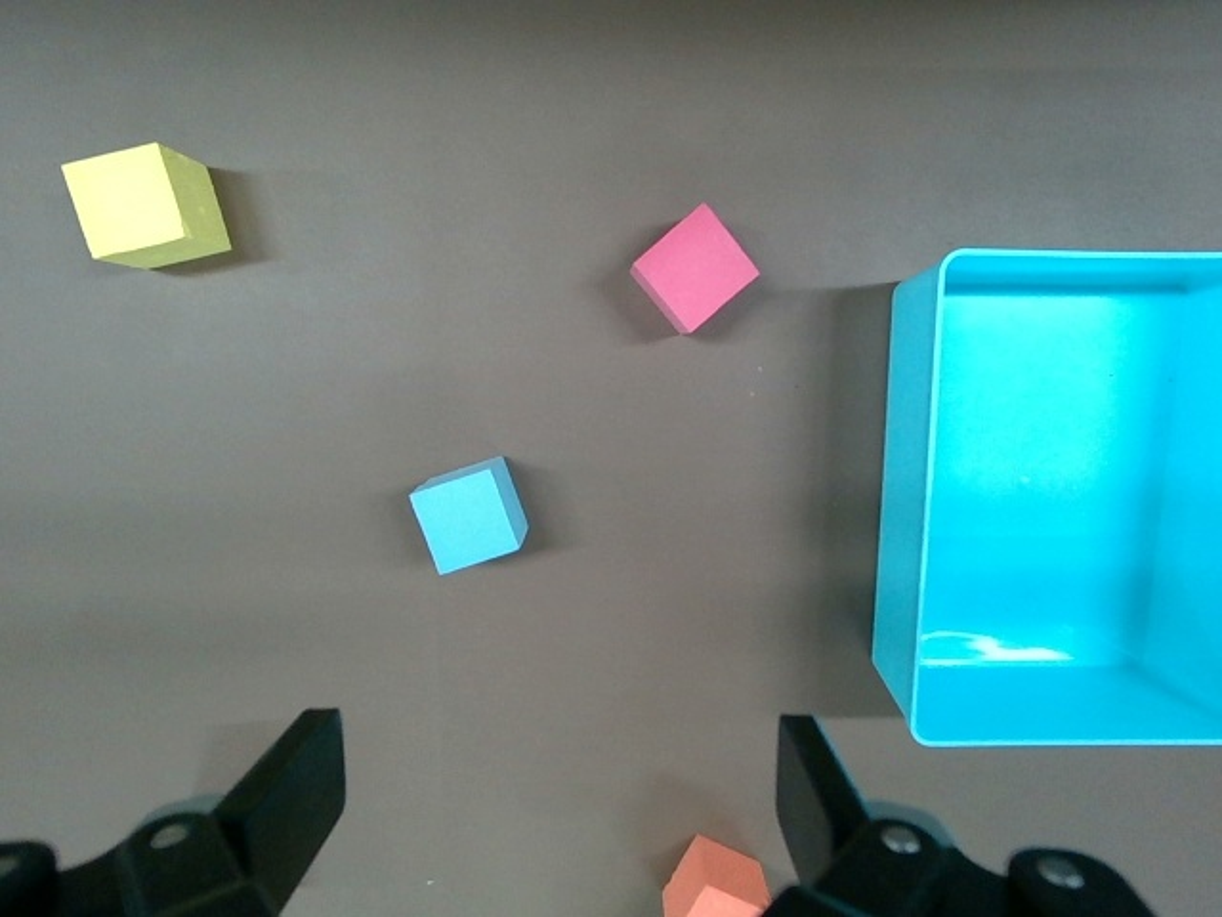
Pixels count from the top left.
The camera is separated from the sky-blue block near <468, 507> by 49.5 cm.
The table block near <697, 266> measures 6.3 cm across.
